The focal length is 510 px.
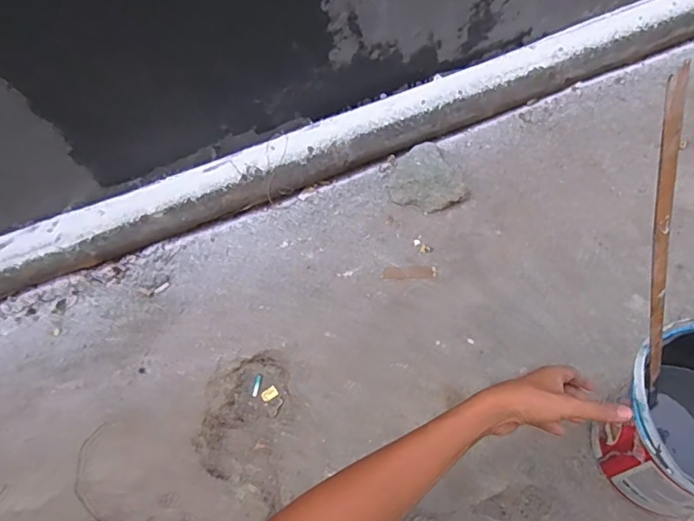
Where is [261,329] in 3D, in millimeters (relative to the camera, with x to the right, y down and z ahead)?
(-126, 109, 804)

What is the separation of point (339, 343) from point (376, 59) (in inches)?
18.16

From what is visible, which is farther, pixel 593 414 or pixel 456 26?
pixel 456 26

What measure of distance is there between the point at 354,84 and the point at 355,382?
0.49m

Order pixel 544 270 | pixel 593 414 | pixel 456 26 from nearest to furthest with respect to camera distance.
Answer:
pixel 593 414 < pixel 544 270 < pixel 456 26

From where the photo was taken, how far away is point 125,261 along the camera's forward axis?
901mm

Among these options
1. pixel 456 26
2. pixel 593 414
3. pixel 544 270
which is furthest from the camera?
pixel 456 26

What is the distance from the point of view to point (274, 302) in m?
0.82

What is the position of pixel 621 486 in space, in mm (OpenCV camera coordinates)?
(333, 274, 556)

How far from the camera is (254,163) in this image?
2.824 ft

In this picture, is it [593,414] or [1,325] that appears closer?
[593,414]

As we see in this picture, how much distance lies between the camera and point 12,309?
35.03 inches

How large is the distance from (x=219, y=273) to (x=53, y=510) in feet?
1.28

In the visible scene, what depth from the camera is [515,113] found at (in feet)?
3.03

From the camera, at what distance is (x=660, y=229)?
316 millimetres

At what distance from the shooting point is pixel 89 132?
801 mm

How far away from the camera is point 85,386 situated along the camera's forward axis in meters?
0.81

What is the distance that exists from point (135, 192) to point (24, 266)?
193mm

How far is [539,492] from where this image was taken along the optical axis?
2.001 ft

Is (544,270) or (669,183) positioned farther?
(544,270)

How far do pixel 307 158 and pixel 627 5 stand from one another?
66.4 centimetres

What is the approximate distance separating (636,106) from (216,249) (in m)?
0.80

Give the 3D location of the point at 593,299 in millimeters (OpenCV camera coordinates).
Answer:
(377, 60, 720)
